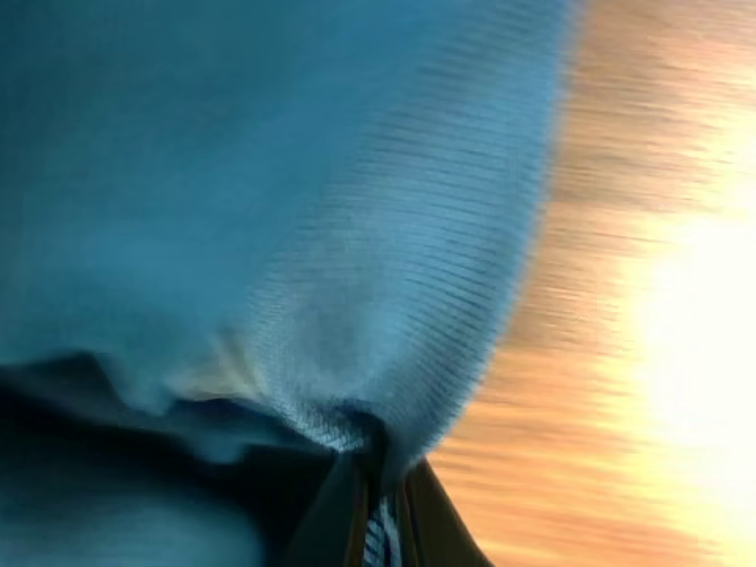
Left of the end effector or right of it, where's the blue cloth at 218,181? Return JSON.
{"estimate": "left"}
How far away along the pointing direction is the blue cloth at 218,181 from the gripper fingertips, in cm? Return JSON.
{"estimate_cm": 4.7}
